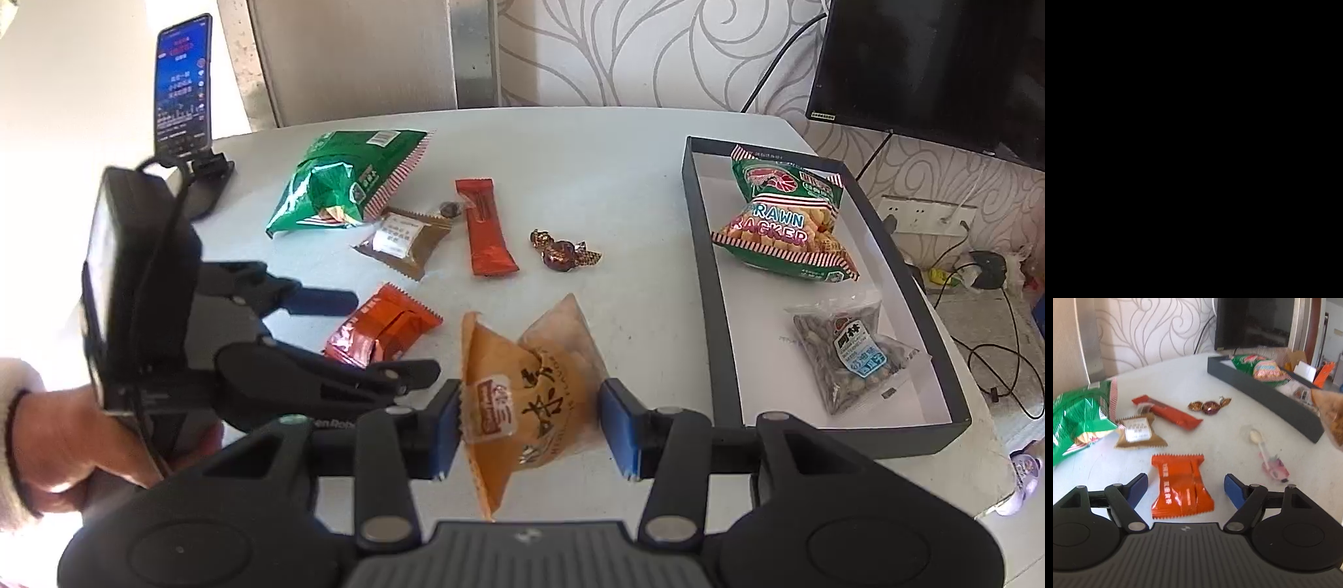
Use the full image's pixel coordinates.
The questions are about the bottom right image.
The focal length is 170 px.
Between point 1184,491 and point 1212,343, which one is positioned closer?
point 1184,491

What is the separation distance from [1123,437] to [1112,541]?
145mm

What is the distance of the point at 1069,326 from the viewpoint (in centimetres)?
24.8

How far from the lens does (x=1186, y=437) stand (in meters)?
0.218

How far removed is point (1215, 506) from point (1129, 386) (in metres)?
0.305

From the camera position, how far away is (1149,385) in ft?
1.072

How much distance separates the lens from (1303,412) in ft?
0.732

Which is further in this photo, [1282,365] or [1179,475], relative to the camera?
[1282,365]

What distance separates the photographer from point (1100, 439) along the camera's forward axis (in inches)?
8.07

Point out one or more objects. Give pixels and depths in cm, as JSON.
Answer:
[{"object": "orange snack packet", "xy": [1182, 488], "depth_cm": 13.6}, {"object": "white table", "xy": [1186, 379], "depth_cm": 35.4}, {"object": "green bag", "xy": [1075, 418], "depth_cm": 15.3}]

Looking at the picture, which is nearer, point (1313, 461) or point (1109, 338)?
point (1313, 461)

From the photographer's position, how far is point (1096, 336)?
0.314 m

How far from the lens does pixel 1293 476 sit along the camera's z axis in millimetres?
178

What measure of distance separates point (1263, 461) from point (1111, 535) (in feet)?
0.600

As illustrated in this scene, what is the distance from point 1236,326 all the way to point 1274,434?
63.4cm

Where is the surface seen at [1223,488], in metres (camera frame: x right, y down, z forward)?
(0.027, 0.046, 0.166)

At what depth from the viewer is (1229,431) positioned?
231mm

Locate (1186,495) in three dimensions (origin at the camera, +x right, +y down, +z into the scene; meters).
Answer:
(-0.009, 0.044, 0.134)
